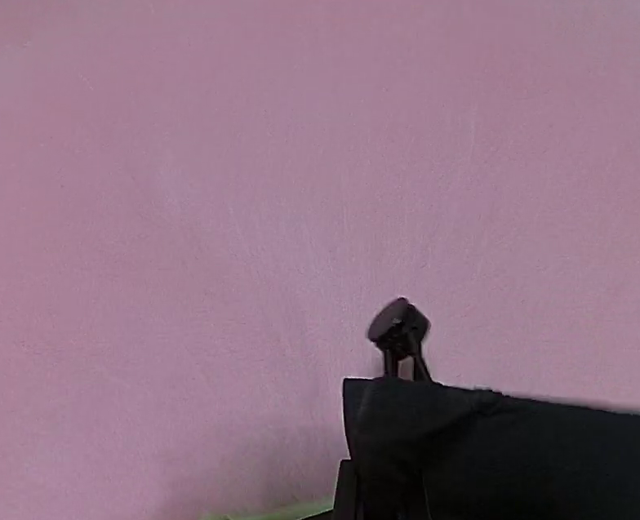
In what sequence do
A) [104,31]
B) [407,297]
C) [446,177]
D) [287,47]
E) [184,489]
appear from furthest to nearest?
[104,31] > [287,47] > [446,177] > [407,297] > [184,489]

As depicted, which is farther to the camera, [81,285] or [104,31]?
[104,31]

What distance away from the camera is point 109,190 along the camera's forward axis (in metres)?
0.230

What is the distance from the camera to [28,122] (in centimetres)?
28.6

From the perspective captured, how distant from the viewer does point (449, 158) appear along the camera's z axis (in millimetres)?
214

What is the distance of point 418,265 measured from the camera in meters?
0.183

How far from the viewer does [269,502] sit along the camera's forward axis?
0.139 meters

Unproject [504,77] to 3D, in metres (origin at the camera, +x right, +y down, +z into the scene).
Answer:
(0.096, -0.102, 0.249)

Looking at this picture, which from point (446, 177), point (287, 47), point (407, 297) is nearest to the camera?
point (407, 297)

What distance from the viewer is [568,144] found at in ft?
0.708

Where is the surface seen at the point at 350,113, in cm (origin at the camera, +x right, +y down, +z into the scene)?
(1.4, -7.2, 23.9)

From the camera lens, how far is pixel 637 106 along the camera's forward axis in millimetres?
232

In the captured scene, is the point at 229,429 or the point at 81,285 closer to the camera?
the point at 229,429

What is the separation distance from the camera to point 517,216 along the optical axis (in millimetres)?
192

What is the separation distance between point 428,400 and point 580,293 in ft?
0.309

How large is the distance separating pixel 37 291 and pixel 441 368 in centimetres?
17.3

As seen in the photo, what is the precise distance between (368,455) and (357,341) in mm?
65

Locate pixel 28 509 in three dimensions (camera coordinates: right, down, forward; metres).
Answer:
(-0.108, 0.083, 0.143)

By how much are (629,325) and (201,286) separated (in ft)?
0.530

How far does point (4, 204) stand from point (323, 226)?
183 millimetres

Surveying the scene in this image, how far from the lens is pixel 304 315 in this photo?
0.580 ft

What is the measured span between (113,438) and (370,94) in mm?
195

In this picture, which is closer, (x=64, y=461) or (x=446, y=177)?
(x=64, y=461)
